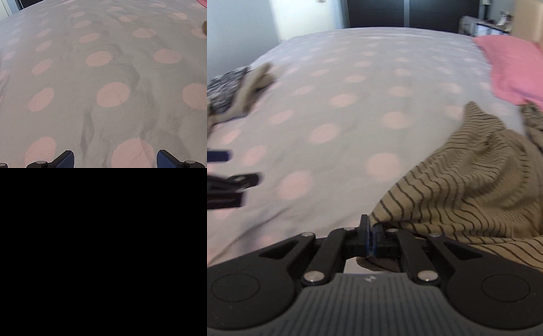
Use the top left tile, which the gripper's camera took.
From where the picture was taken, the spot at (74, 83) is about 0.450 m away.
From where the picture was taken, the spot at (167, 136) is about 0.289 m away.
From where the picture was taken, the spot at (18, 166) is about 0.307 m away.
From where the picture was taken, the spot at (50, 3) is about 1.191 m away.
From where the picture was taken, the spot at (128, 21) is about 0.658 m away.
